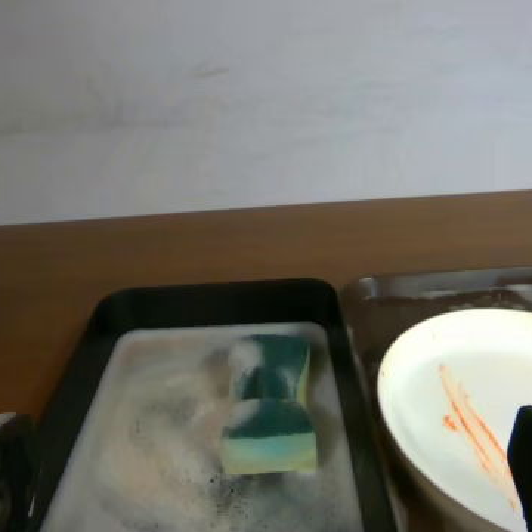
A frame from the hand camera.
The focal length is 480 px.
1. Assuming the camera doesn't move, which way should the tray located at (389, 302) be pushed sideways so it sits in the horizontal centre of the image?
left
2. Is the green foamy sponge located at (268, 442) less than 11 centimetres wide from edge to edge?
yes
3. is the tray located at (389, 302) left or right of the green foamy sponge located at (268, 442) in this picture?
right
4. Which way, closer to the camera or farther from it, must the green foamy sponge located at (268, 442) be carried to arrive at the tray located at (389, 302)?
farther
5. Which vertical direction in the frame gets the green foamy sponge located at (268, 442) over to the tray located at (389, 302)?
up
